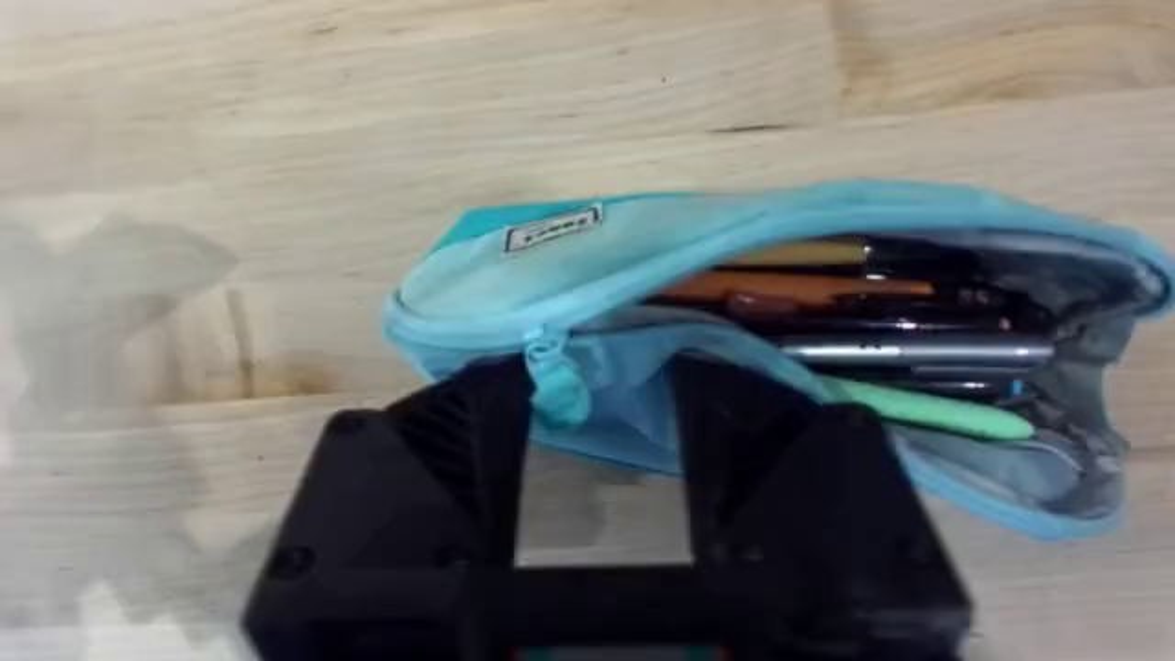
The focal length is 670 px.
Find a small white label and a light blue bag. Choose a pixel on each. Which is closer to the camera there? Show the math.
Small white label: pixel (544, 230), depth ~ 22.8 cm
Light blue bag: pixel (533, 281), depth ~ 20.1 cm
Comparison: 20.1 < 22.8
Answer: light blue bag
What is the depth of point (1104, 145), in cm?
24.7
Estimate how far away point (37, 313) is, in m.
0.281
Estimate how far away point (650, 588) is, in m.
0.100
